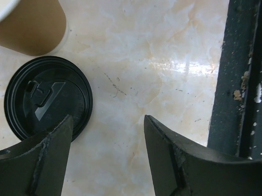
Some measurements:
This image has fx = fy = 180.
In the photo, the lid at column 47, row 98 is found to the left of the gripper.
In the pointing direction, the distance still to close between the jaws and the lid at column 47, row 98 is 4.0 cm.
